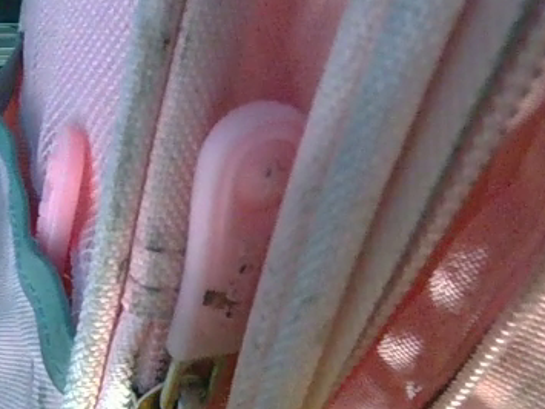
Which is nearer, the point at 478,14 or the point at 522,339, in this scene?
the point at 478,14

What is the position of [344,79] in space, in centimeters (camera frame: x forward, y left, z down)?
(6.9, -0.8, -1.4)

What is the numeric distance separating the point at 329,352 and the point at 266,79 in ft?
0.127

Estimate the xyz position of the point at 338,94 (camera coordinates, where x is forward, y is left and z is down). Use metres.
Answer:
(0.069, -0.007, -0.012)

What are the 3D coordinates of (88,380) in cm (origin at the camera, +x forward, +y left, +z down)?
(9.7, 3.1, 2.9)

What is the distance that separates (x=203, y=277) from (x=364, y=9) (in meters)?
0.040

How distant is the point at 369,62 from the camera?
6.7cm

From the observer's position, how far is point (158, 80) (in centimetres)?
8.8

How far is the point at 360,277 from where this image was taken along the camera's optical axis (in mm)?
74

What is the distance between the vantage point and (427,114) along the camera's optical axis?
6.9 centimetres

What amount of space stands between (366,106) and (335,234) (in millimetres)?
15

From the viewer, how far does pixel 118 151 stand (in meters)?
0.091

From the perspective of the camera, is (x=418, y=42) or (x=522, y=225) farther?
(x=522, y=225)

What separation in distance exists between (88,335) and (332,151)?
0.173 ft

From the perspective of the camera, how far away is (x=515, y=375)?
9.1cm

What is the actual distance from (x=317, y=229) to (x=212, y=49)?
0.031m

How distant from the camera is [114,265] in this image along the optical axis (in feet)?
0.305

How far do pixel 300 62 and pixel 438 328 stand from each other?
0.146 ft

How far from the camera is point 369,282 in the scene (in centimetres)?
7.4

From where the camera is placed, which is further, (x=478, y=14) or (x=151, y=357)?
(x=151, y=357)

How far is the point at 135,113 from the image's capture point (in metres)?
0.089
